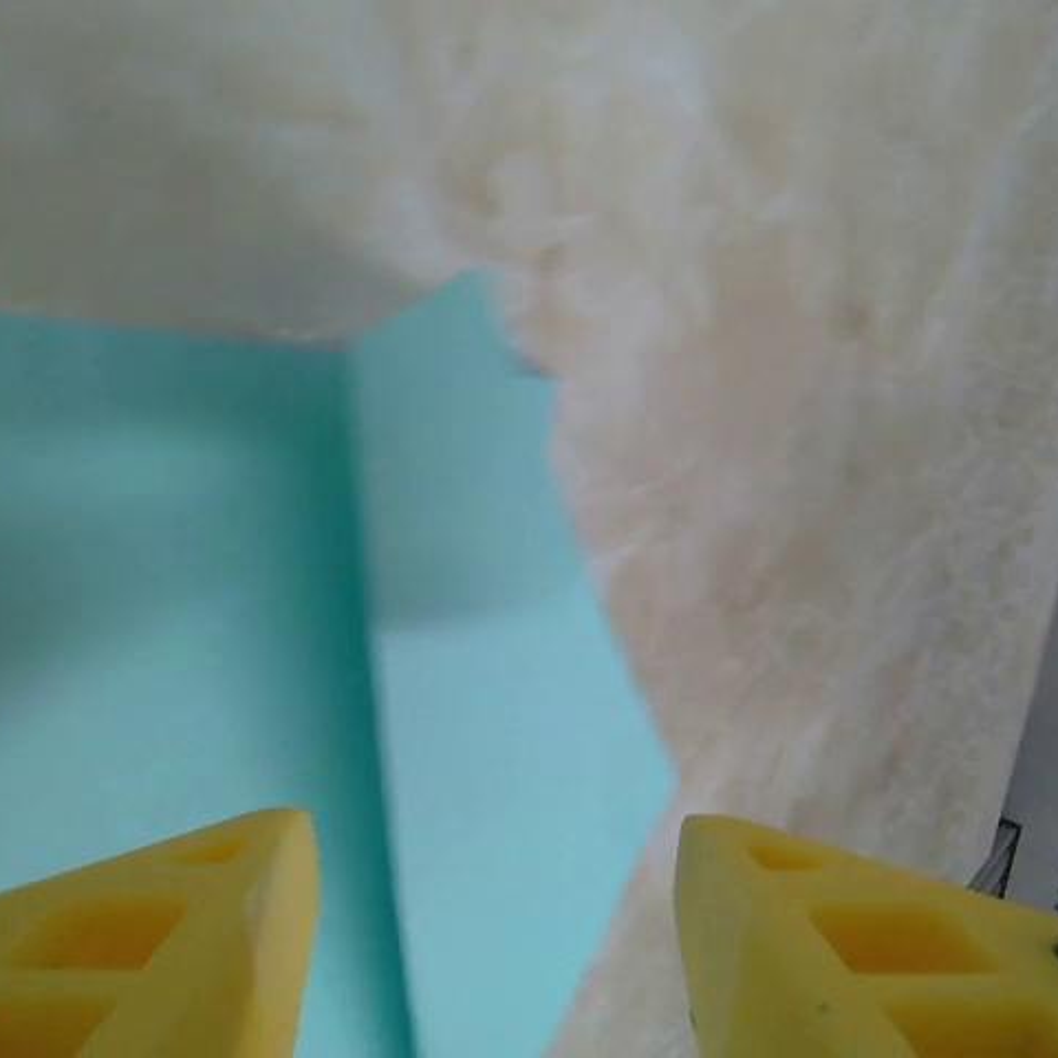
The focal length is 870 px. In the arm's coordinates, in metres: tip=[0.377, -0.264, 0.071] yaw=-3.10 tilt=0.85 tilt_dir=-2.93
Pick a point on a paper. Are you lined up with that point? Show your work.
Paper: pixel (168, 627)
Where the gripper would land if it went straight down: (242, 698)
Error right in the image: about -0.009 m
Error up in the image: about 0.014 m
Image right, in the arm's axes = (cos(yaw), sin(yaw)) = (cos(-3.10), sin(-3.10)) = (-0.999, -0.042)
Image up, in the arm's axes = (-sin(yaw), cos(yaw)) = (0.042, -0.999)
Move = error right * image right + error up * image up = -0.009 * (-0.999, -0.042) + 0.014 * (0.042, -0.999) = (0.010, -0.014) m
New position = tip + move = (0.377, -0.264) + (0.010, -0.014) = (0.387, -0.278) m
Length of the move = sqrt(0.010^2 + (-0.014)^2) = 0.017 m
Lined up (within 0.02 m)? 0.017 < 0.02, so yes
